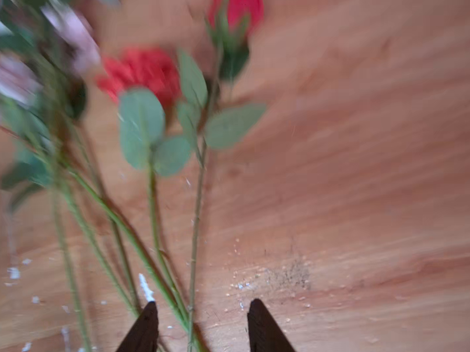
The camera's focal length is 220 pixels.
Question: For an observer opposite the camera and looking at it, does the red rose at (145,67) appear to the right of the long green stem at (55,203)?
Options: no | yes
Answer: no

Question: False or true: from the camera, it is false that the red rose at (145,67) is right of the long green stem at (55,203)?
Options: false | true
Answer: false

Question: Trimming the picture strip by strip from its bottom, does the long green stem at (55,203) survive longer than the red rose at (145,67)?
Options: yes | no
Answer: no

